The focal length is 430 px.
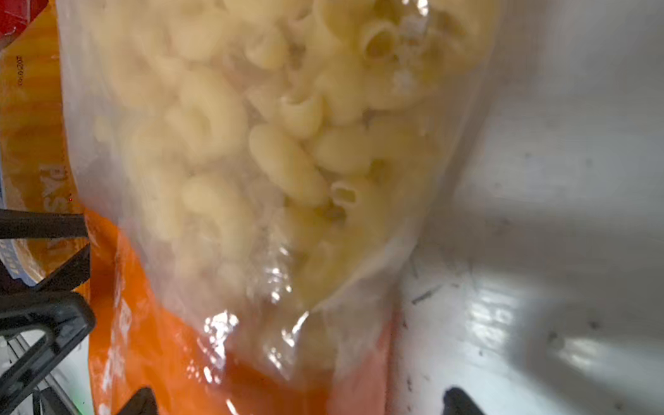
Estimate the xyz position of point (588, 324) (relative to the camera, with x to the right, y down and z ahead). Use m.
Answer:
(0.054, 0.023, 0.098)

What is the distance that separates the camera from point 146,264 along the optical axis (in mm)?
125

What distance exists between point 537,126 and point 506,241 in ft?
0.086

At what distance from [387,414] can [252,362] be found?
56 mm

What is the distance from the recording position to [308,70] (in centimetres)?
8.4

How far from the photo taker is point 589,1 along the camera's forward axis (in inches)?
3.22

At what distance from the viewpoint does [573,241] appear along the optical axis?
9.6cm

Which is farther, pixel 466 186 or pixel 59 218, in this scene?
pixel 59 218

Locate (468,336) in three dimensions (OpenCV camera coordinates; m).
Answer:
(0.035, 0.031, 0.117)

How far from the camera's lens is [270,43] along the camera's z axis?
85 mm

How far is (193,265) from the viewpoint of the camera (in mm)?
108

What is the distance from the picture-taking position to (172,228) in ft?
0.357

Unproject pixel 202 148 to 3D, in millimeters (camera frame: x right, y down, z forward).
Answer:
(-31, -13, 99)

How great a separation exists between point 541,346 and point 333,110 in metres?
0.071

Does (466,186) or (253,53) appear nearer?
(253,53)

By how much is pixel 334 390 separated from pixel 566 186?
0.227 ft

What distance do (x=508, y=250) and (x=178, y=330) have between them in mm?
88

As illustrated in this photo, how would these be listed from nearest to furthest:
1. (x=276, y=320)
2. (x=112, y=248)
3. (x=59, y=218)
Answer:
(x=276, y=320) < (x=112, y=248) < (x=59, y=218)

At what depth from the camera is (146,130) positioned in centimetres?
10.8

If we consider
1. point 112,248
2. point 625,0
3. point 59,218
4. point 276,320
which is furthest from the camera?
point 59,218

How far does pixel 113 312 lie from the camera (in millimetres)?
159

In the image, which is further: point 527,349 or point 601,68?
point 527,349

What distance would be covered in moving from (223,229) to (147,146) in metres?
0.031
